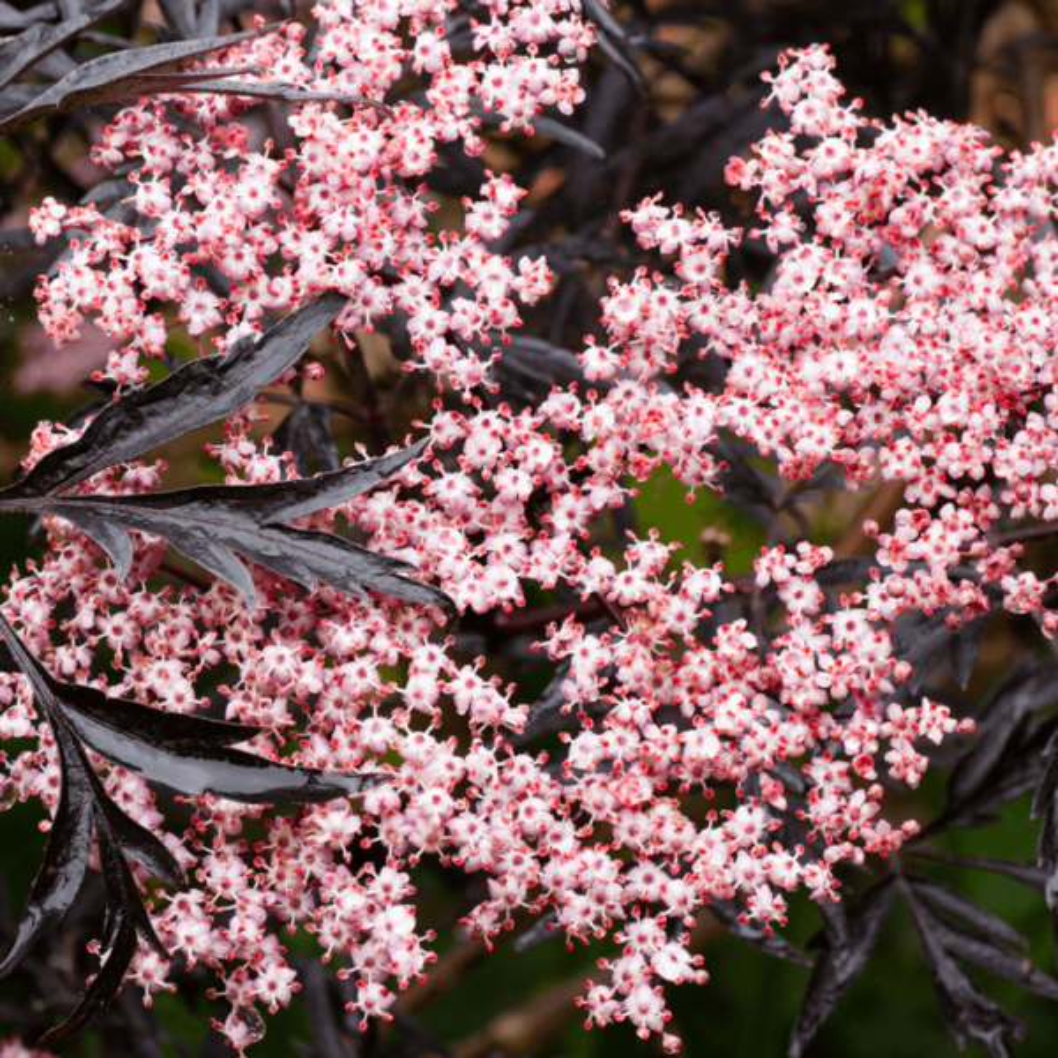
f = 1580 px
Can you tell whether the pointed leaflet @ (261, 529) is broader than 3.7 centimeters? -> No.
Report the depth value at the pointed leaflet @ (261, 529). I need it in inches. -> 10.1 inches.
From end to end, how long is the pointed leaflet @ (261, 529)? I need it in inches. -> 3.0 inches.
